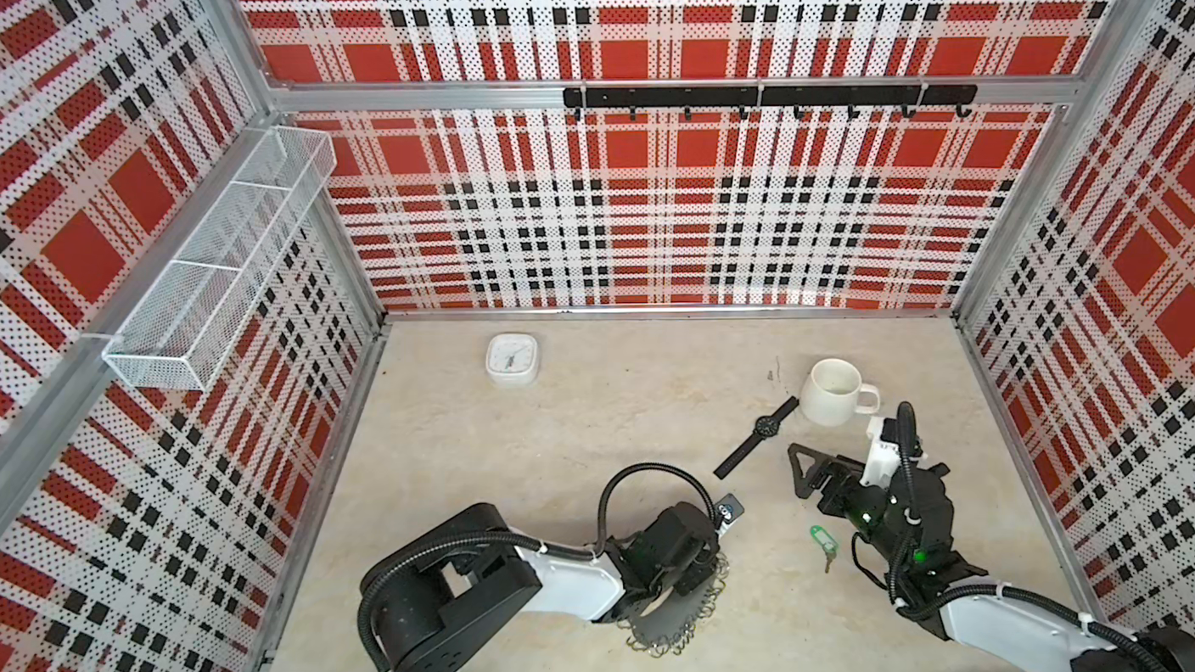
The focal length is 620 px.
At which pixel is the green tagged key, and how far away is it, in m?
(825, 540), 0.931 m
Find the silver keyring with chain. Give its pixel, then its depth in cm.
(659, 637), 83.8 cm
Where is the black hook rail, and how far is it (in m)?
(745, 98), 0.916 m
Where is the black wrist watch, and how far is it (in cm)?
(765, 427), 106.5 cm
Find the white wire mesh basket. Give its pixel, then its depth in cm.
(171, 340), 69.0 cm
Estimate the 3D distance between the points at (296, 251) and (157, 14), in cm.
37.1
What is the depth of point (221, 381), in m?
0.844
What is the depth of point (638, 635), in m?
0.845
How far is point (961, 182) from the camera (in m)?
1.069
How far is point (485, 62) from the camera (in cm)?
90.2
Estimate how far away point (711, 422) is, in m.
1.086
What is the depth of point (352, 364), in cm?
122.1
